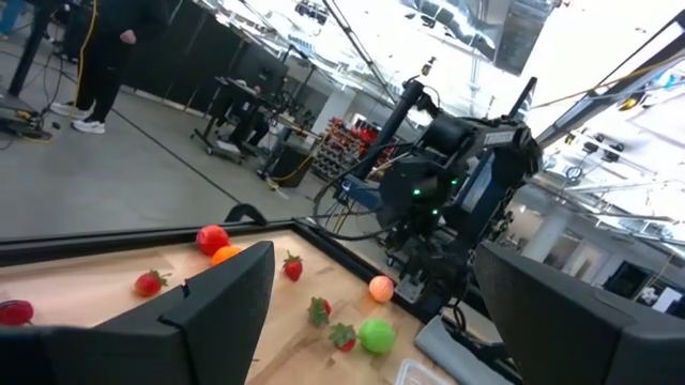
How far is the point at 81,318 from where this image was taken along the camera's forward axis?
31.9 cm

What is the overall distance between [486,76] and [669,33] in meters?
1.98

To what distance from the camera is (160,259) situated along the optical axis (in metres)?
0.46

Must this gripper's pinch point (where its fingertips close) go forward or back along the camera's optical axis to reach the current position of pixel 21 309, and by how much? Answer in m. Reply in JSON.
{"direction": "forward", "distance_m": 0.175}

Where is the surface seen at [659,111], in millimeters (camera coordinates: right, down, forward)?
(3219, -866, 3510)

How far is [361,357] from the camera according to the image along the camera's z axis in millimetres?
491

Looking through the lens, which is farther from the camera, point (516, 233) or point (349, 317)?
point (516, 233)

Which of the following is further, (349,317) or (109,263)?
(349,317)

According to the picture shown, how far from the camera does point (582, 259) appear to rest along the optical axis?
4.06 m

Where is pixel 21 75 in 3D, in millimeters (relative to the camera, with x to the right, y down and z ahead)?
(-2503, -937, 2658)

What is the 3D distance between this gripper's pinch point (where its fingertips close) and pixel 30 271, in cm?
40.6

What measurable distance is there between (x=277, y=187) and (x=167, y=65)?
7.184 ft

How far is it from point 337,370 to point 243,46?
193.23 inches

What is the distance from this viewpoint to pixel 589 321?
63mm

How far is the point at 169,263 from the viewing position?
0.46 metres

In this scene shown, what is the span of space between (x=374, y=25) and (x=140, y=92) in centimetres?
312.8

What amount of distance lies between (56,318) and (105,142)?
3.17m

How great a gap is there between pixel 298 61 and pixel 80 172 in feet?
10.54

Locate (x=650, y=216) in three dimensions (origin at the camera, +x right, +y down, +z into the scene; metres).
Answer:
(3.598, 0.239, 4.044)

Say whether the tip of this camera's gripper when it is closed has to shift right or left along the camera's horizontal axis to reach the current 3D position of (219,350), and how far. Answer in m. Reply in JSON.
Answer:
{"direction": "left", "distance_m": 0.036}

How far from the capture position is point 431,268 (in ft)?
2.42

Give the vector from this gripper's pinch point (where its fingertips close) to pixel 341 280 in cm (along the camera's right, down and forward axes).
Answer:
(-1.7, 15.5, 60.4)

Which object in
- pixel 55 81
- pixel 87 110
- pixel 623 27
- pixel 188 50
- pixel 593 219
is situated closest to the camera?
pixel 623 27

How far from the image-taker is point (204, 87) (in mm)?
4691

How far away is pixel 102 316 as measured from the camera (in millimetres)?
333

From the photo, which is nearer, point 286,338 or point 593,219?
point 286,338

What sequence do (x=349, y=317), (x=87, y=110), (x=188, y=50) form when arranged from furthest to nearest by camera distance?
(x=188, y=50) > (x=87, y=110) > (x=349, y=317)
